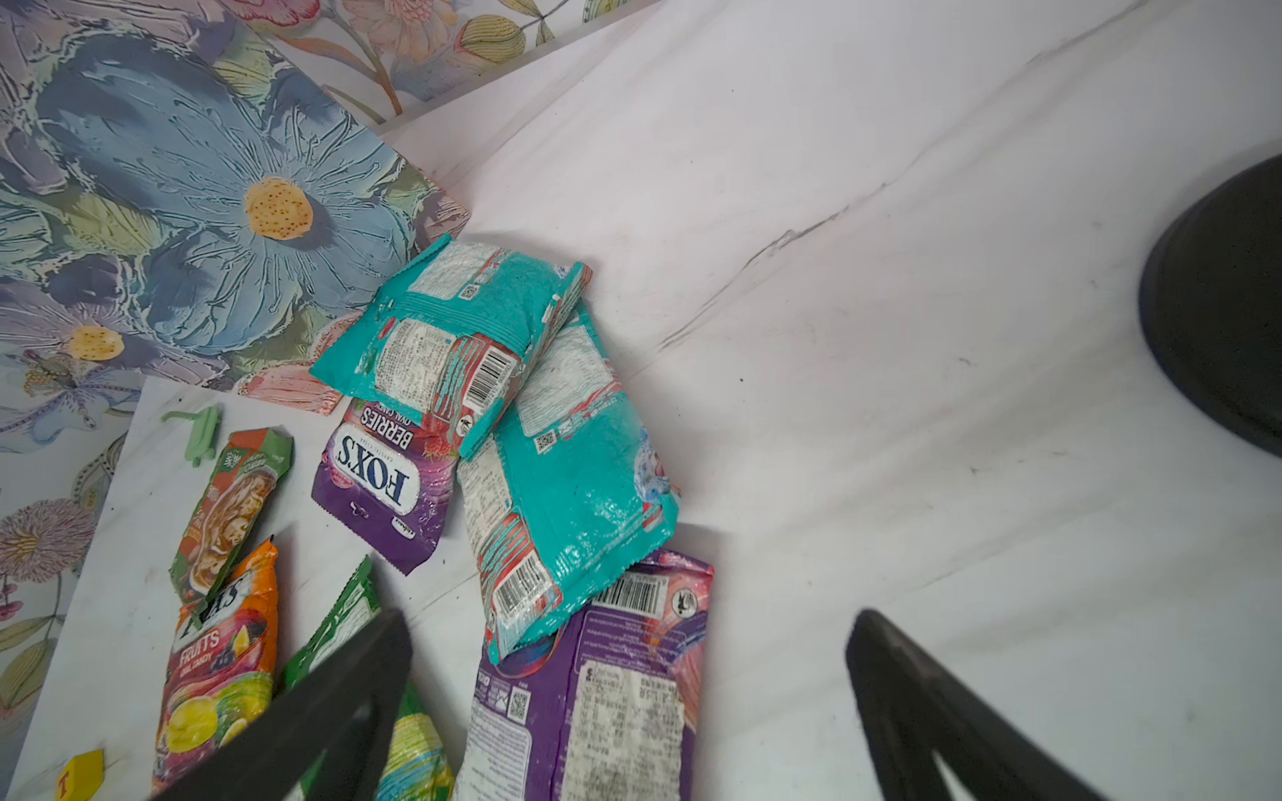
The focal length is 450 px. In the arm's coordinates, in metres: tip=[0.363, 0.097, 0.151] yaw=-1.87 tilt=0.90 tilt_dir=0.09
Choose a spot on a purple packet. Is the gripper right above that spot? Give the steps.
Purple packet: pixel (585, 710)
Going straight down, the gripper lands at: (748, 584)
Gap right in the image ≈ -0.067 m
Gap up in the image ≈ -0.046 m
Image right, in the arm's axes = (cos(yaw), sin(yaw)) = (cos(-1.87), sin(-1.87)) = (-0.295, -0.956)
Image up, in the arm's axes = (-sin(yaw), cos(yaw)) = (0.956, -0.295)
Move = gap right × image right + gap up × image up = -0.067 × (-0.295, -0.956) + (-0.046) × (0.956, -0.295) = (-0.024, 0.078) m
Target = tip + move = (0.363, 0.097) + (-0.024, 0.078) = (0.339, 0.175) m
Length of the move = √((-0.024)² + 0.078²) = 0.082 m
Lined up (within 0.02 m)? 0.082 ≥ 0.02, so no
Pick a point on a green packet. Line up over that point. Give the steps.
Green packet: pixel (416, 774)
Going straight down, the gripper lands at: (748, 584)
Gap right in the image ≈ -0.179 m
Gap up in the image ≈ -0.090 m
Image right, in the arm's axes = (cos(yaw), sin(yaw)) = (cos(-1.87), sin(-1.87)) = (-0.295, -0.956)
Image up, in the arm's axes = (-sin(yaw), cos(yaw)) = (0.956, -0.295)
Move = gap right × image right + gap up × image up = -0.179 × (-0.295, -0.956) + (-0.090) × (0.956, -0.295) = (-0.033, 0.198) m
Target = tip + move = (0.363, 0.097) + (-0.033, 0.198) = (0.330, 0.295) m
Length of the move = √((-0.033)² + 0.198²) = 0.201 m
Lined up to begin with (within 0.02 m)? 0.201 ≥ 0.02, so no
